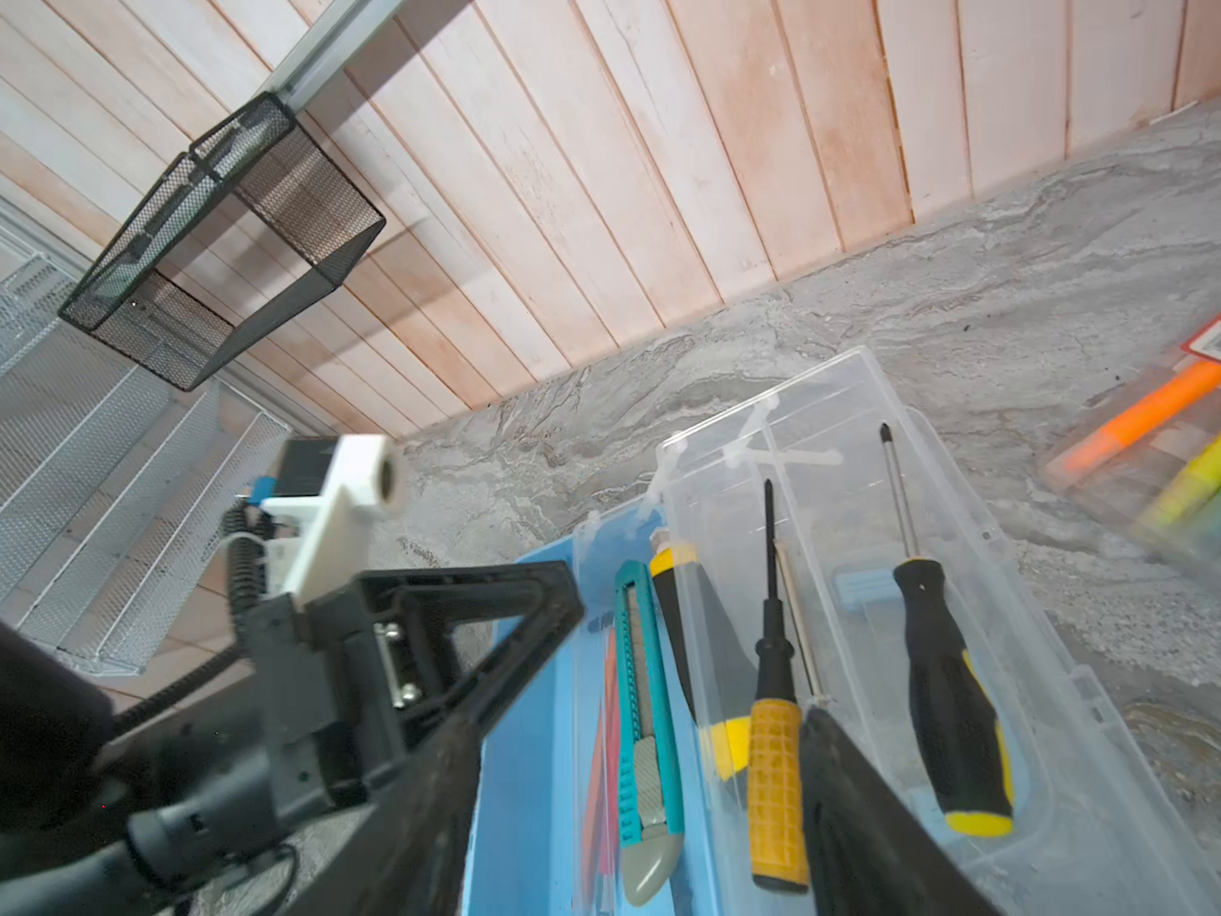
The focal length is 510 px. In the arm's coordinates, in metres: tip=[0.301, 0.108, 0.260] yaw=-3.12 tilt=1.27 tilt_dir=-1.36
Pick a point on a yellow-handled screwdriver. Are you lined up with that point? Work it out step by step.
Yellow-handled screwdriver: pixel (780, 776)
Spot straight below the gripper: (898, 872)
Error right in the image ~ -0.010 m
Error up in the image ~ 0.017 m
Image right, in the arm's axes = (cos(yaw), sin(yaw)) = (cos(-3.12), sin(-3.12)) = (-1.000, -0.022)
Image up, in the arm's axes = (-sin(yaw), cos(yaw)) = (0.022, -1.000)
Move = error right * image right + error up * image up = -0.010 * (-1.000, -0.022) + 0.017 * (0.022, -1.000) = (0.010, -0.017) m
Target = tip + move = (0.301, 0.108) + (0.010, -0.017) = (0.311, 0.091) m
Distance to move = sqrt(0.010**2 + (-0.017)**2) = 0.01972 m
Lined up (within 0.02 m)? 0.01972 < 0.02, so yes
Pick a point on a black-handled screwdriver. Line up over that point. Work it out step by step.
Black-handled screwdriver: pixel (951, 688)
Spot straight below the gripper: (898, 872)
Error right in the image ~ 0.054 m
Error up in the image ~ 0.031 m
Image right, in the arm's axes = (cos(yaw), sin(yaw)) = (cos(-3.12), sin(-3.12)) = (-1.000, -0.022)
Image up, in the arm's axes = (-sin(yaw), cos(yaw)) = (0.022, -1.000)
Move = error right * image right + error up * image up = 0.054 * (-1.000, -0.022) + 0.031 * (0.022, -1.000) = (-0.053, -0.032) m
Target = tip + move = (0.301, 0.108) + (-0.053, -0.032) = (0.248, 0.076) m
Distance to move = sqrt((-0.053)**2 + (-0.032)**2) = 0.062 m
Already lined up (within 0.02 m)? 0.062 >= 0.02, so no
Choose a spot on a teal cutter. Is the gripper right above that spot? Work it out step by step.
Teal cutter: pixel (646, 715)
Spot straight below the gripper: (898, 872)
Error right in the image ~ -0.089 m
Error up in the image ~ 0.061 m
Image right, in the arm's axes = (cos(yaw), sin(yaw)) = (cos(-3.12), sin(-3.12)) = (-1.000, -0.022)
Image up, in the arm's axes = (-sin(yaw), cos(yaw)) = (0.022, -1.000)
Move = error right * image right + error up * image up = -0.089 * (-1.000, -0.022) + 0.061 * (0.022, -1.000) = (0.090, -0.059) m
Target = tip + move = (0.301, 0.108) + (0.090, -0.059) = (0.391, 0.049) m
Distance to move = sqrt(0.090**2 + (-0.059)**2) = 0.108 m
Lined up (within 0.02 m)? 0.108 >= 0.02, so no
